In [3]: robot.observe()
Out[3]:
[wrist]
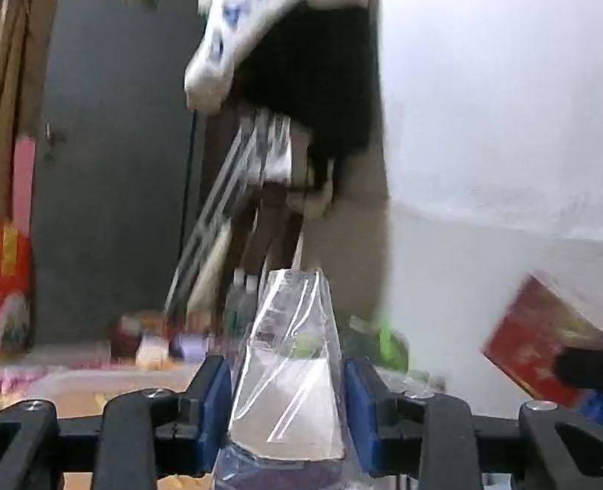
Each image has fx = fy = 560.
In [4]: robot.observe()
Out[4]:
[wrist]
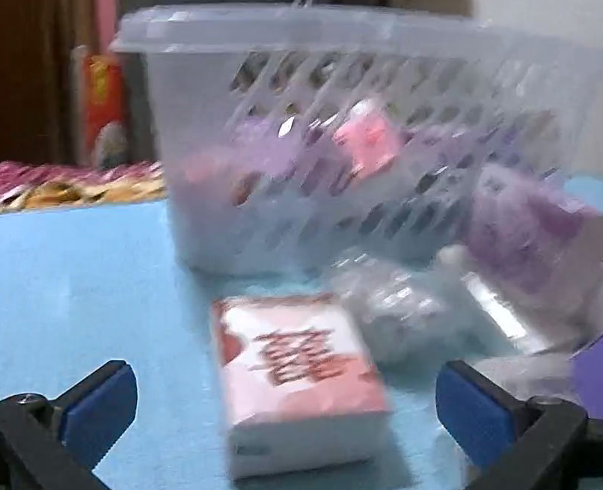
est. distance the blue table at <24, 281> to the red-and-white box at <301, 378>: 0.2 m
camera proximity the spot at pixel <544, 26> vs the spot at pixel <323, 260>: the spot at pixel <323, 260>
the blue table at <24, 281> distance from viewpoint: 0.3 m
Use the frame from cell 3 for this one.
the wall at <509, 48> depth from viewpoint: 1.0 m
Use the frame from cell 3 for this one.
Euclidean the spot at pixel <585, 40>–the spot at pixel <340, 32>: 0.6 m
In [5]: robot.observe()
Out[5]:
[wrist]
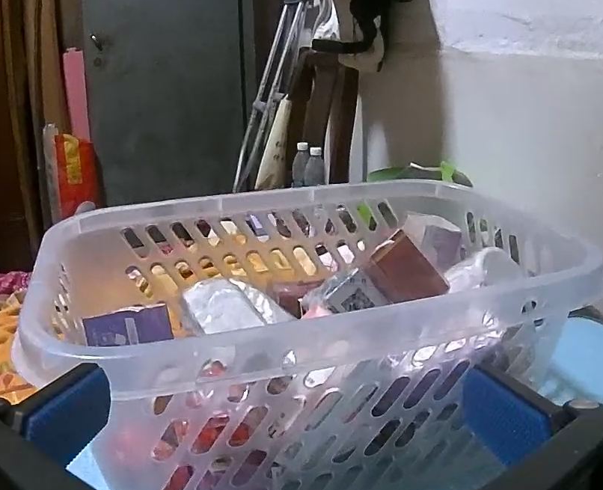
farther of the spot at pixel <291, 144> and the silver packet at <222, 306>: the spot at pixel <291, 144>
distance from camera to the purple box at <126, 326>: 0.3 m
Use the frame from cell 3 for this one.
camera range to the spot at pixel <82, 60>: 2.3 m
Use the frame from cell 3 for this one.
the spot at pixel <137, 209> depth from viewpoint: 2.5 m
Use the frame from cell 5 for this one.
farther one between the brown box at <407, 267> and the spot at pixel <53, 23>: the spot at pixel <53, 23>
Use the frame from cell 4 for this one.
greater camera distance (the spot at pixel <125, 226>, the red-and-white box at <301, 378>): the spot at pixel <125, 226>
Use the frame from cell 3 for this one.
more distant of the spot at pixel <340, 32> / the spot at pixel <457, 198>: the spot at pixel <340, 32>
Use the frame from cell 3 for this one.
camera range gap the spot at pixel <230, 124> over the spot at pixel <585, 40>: 1.6 m
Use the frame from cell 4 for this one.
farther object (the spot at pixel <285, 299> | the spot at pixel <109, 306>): the spot at pixel <109, 306>
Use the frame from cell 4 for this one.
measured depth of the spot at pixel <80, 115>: 2.3 m
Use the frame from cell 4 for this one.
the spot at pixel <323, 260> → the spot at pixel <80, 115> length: 2.3 m
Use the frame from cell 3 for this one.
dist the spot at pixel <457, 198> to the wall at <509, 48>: 0.3 m
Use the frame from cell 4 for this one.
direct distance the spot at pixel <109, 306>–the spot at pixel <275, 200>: 0.1 m
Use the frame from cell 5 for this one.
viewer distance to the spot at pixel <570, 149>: 0.9 m
